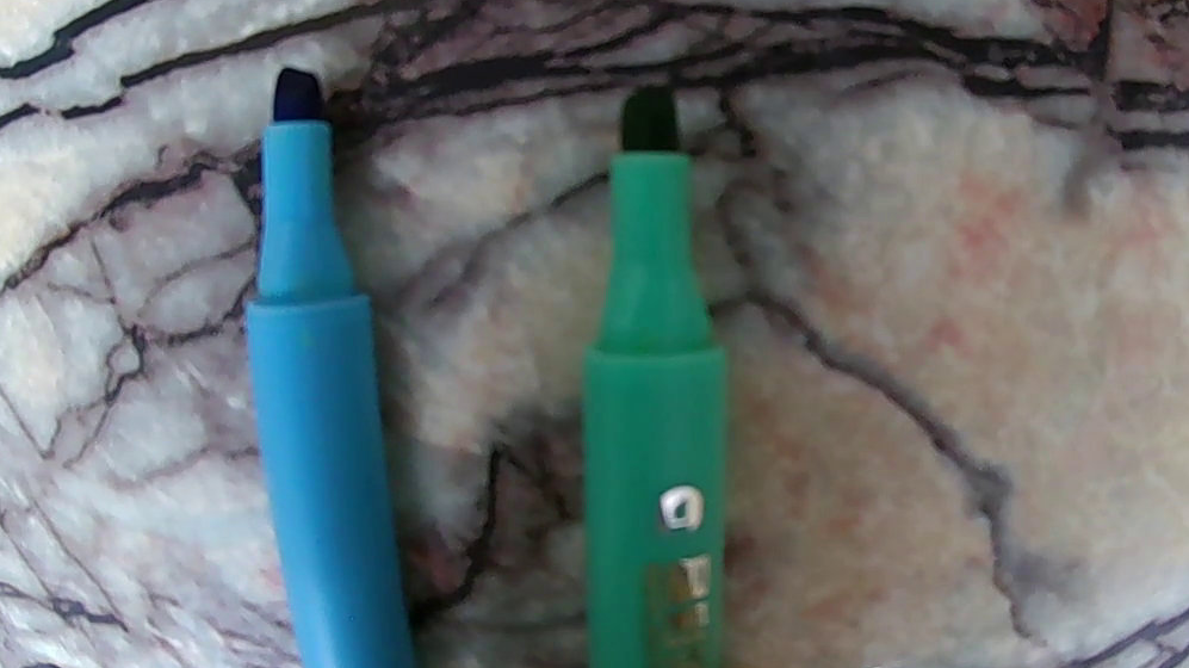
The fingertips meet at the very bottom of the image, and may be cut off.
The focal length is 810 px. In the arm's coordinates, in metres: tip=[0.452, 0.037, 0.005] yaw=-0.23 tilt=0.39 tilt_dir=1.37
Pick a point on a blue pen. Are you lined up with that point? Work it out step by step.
Blue pen: pixel (314, 394)
Going straight down, the gripper lands at: (668, 646)
Error right in the image ≈ -0.038 m
Error up in the image ≈ 0.034 m
Image right, in the arm's axes = (cos(yaw), sin(yaw)) = (cos(-0.23), sin(-0.23)) = (0.974, -0.228)
Image up, in the arm's axes = (-sin(yaw), cos(yaw)) = (0.228, 0.974)
Move = error right · image right + error up · image up = -0.038 · (0.974, -0.228) + 0.034 · (0.228, 0.974) = (-0.029, 0.042) m
New position = tip + move = (0.452, 0.037) + (-0.029, 0.042) = (0.423, 0.079) m
Distance to move = √((-0.029)² + 0.042²) = 0.051 m
Lined up (within 0.02 m)? 0.051 ≥ 0.02, so no
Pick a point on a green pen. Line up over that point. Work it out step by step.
Green pen: pixel (654, 453)
Going straight down, the gripper lands at: (668, 646)
Error right in the image ≈ -0.002 m
Error up in the image ≈ 0.030 m
Image right, in the arm's axes = (cos(yaw), sin(yaw)) = (cos(-0.23), sin(-0.23)) = (0.974, -0.228)
Image up, in the arm's axes = (-sin(yaw), cos(yaw)) = (0.228, 0.974)
Move = error right · image right + error up · image up = -0.002 · (0.974, -0.228) + 0.030 · (0.228, 0.974) = (0.005, 0.030) m
New position = tip + move = (0.452, 0.037) + (0.005, 0.030) = (0.457, 0.067) m
Distance to move = √(0.005² + 0.030²) = 0.030 m
Lined up before the move (within 0.02 m)? 0.030 ≥ 0.02, so no
